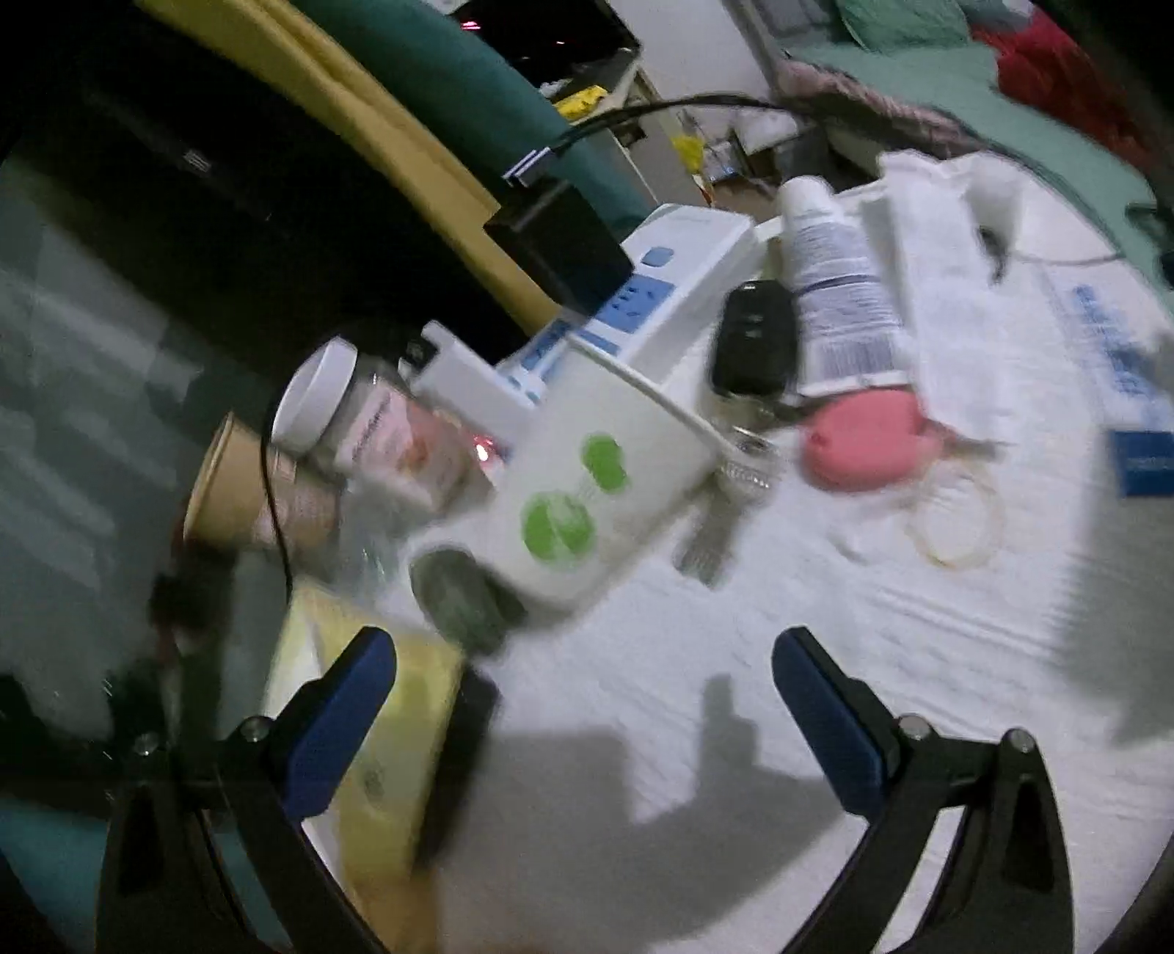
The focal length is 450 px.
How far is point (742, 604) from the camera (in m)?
0.16
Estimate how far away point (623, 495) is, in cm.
16.3
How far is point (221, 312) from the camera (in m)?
0.57
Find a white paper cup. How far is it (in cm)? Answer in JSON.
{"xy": [613, 455], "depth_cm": 15.4}
